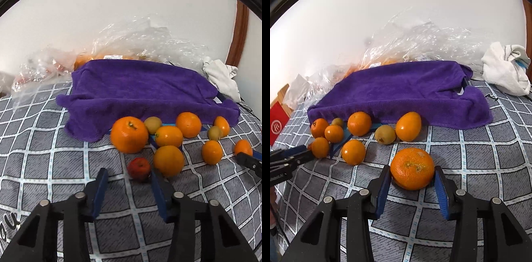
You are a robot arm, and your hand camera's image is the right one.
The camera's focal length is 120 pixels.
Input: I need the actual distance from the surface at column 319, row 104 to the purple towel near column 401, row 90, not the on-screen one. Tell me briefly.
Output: Roughly 202 millimeters in a straight line.
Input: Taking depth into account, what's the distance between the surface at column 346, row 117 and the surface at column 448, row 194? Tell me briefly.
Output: Estimated: 202 millimeters.
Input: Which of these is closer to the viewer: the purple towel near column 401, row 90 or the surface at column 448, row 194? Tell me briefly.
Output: The surface at column 448, row 194 sits closer.
